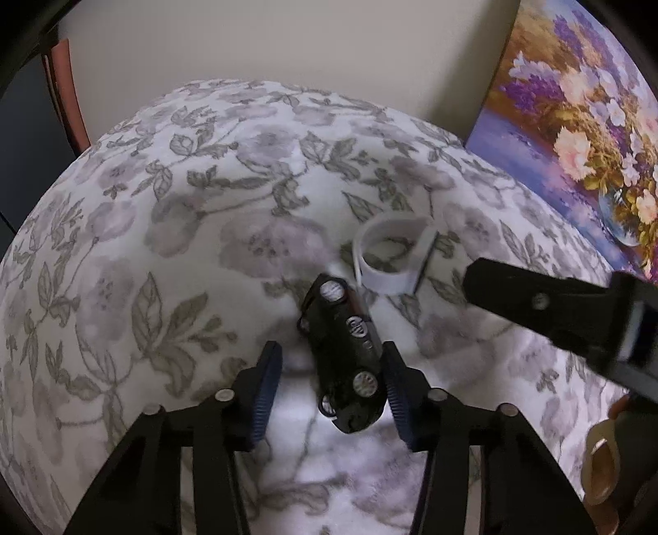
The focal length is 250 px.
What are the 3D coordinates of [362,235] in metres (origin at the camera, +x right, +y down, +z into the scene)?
(0.021, -0.029, 0.153)

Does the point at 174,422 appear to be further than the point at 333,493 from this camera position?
No

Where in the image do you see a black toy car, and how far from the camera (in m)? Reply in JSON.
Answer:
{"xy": [346, 354], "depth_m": 0.103}

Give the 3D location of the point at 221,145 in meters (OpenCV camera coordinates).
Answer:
(-0.103, -0.134, 0.203)

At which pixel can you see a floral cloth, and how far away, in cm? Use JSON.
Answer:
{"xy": [173, 255], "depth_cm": 14.3}

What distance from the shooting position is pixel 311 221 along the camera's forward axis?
168mm

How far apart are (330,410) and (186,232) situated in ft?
0.47

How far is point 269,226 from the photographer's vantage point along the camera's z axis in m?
0.16

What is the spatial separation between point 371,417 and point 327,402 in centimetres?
2.1

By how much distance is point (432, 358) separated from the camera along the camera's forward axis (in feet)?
0.44

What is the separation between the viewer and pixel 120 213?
154 millimetres

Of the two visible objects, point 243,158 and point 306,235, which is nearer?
point 306,235

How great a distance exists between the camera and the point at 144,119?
23.4 cm

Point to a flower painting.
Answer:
(584, 136)

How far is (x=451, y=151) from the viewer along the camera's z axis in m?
0.25

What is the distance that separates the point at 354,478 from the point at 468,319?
120mm

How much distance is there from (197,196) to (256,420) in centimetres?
16.7

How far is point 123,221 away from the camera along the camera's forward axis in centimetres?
15.1

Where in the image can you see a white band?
[391, 255]

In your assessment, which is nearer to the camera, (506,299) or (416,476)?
(506,299)

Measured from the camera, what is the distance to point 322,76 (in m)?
0.29
